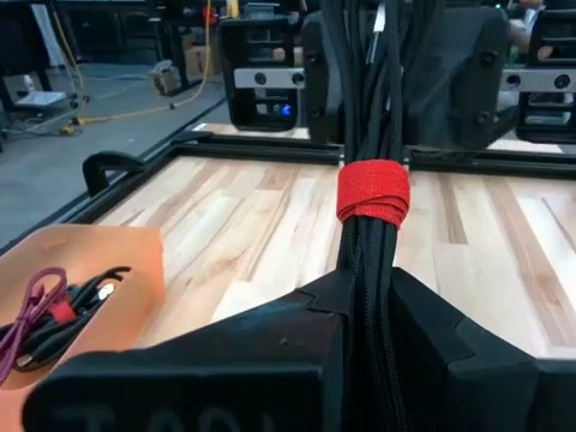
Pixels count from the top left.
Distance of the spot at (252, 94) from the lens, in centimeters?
21.5
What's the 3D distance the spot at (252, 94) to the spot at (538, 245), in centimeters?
41.7
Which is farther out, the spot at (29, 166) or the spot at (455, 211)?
spot at (29, 166)
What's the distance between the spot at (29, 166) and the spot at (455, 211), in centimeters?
335.5
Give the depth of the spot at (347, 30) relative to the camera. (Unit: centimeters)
11.4
